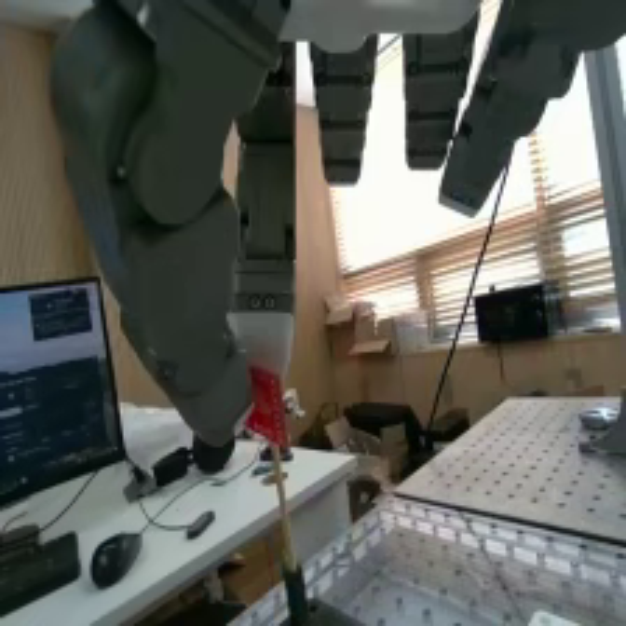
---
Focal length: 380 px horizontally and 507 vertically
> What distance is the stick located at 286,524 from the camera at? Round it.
0.3 m.
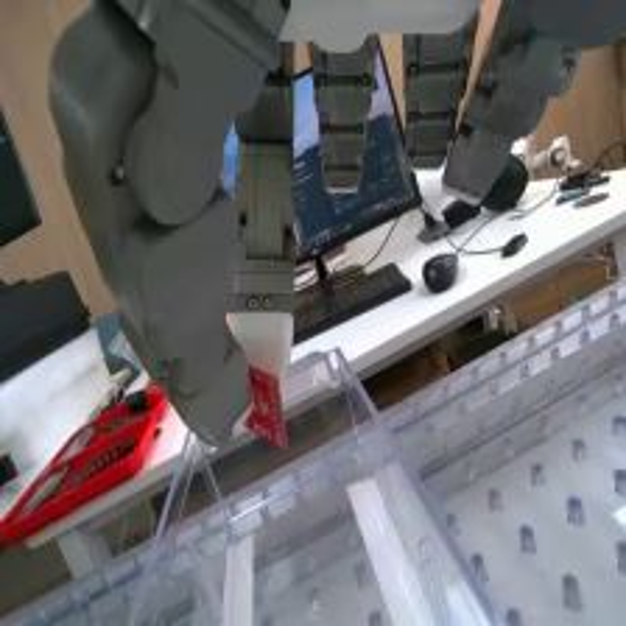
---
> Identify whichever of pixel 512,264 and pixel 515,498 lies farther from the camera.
Pixel 512,264.
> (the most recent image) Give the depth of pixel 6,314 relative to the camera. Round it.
0.9 m.
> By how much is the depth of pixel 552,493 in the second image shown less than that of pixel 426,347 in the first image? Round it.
2.9 m.
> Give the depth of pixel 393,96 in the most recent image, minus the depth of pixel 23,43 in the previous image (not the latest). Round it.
-1.4 m.
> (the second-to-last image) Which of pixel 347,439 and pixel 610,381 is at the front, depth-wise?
Pixel 610,381.
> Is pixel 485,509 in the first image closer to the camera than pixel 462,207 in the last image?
Yes.
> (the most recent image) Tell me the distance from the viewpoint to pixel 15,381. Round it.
0.8 m.
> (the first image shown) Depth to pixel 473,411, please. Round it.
2.7 m.
